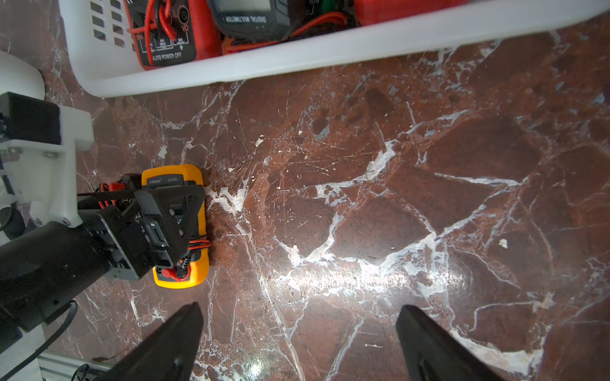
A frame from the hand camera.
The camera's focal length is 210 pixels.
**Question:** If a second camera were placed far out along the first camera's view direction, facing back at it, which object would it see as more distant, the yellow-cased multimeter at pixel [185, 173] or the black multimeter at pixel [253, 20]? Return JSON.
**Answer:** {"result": "the black multimeter"}

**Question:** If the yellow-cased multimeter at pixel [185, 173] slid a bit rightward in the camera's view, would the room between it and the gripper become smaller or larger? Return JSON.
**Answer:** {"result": "smaller"}

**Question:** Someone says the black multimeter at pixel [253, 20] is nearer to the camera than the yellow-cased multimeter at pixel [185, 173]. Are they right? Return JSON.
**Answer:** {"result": "yes"}

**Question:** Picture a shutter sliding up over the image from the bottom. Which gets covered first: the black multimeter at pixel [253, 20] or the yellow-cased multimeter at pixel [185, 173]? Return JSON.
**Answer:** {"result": "the yellow-cased multimeter"}

